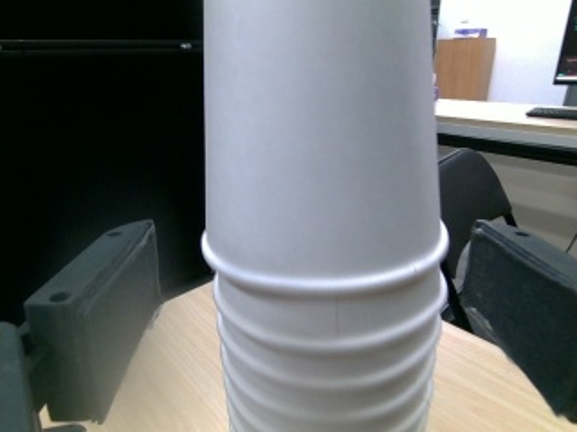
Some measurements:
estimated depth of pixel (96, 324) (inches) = 3
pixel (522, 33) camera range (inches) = 135
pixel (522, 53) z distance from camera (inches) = 136
